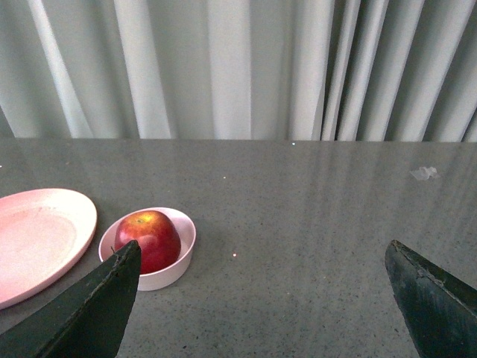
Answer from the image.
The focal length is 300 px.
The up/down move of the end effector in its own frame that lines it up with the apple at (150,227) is 5.9 in down.
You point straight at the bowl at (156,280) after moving 4.0 in left and 7.7 in down.
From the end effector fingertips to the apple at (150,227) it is 10.8 in.
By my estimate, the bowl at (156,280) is 13.3 in from the camera.
